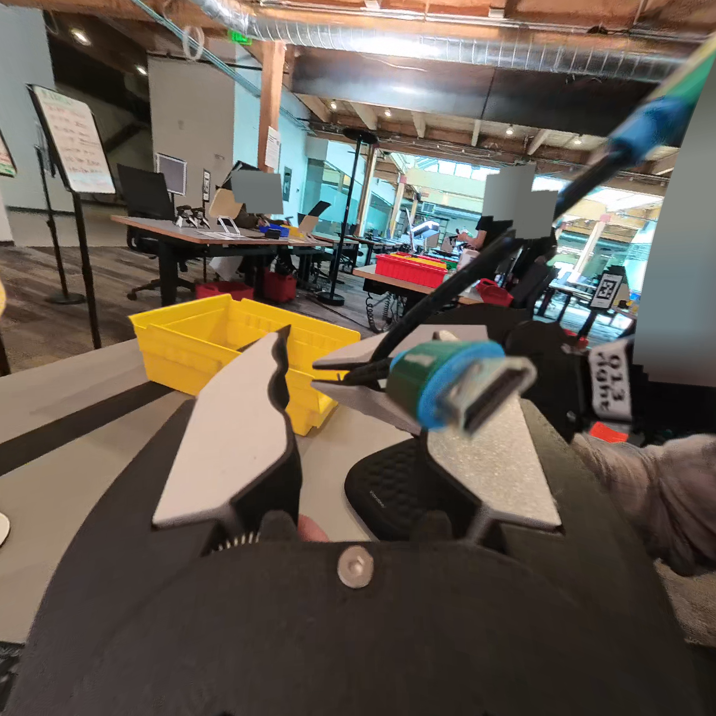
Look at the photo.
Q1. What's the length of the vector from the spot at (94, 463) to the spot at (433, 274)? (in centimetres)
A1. Roughly 165.5 centimetres.

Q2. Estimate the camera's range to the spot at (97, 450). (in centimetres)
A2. Estimated at 33.2 centimetres.

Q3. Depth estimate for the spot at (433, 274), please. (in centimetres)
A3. The camera is 169.8 centimetres from the spot at (433, 274).

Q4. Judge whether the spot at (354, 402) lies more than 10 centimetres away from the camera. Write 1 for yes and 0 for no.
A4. 1

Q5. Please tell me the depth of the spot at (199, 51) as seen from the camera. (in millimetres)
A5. 4102 millimetres from the camera.

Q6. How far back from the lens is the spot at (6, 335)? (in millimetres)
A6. I'd say 1809 millimetres.

